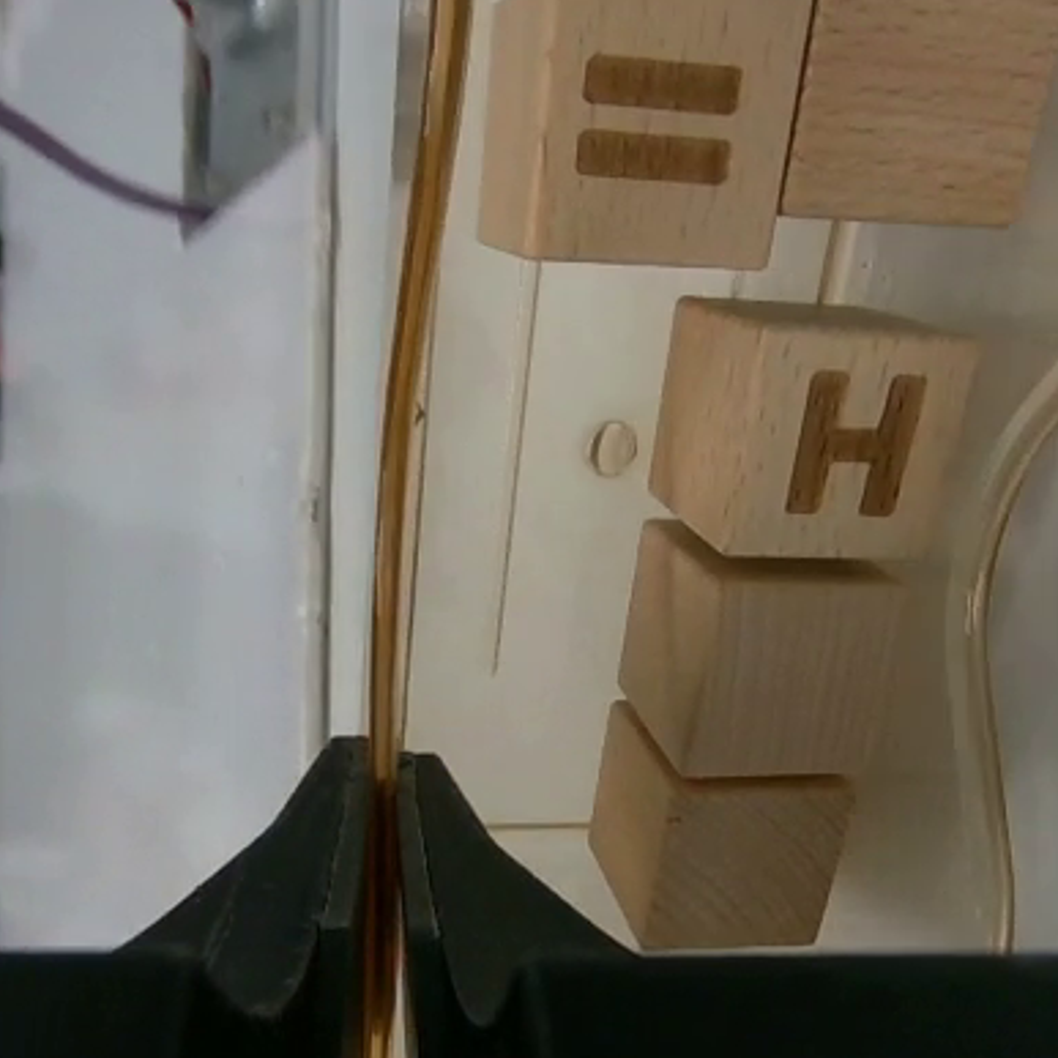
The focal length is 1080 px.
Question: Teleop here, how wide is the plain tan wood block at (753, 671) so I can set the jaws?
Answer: 39 mm

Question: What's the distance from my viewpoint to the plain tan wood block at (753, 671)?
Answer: 146 mm

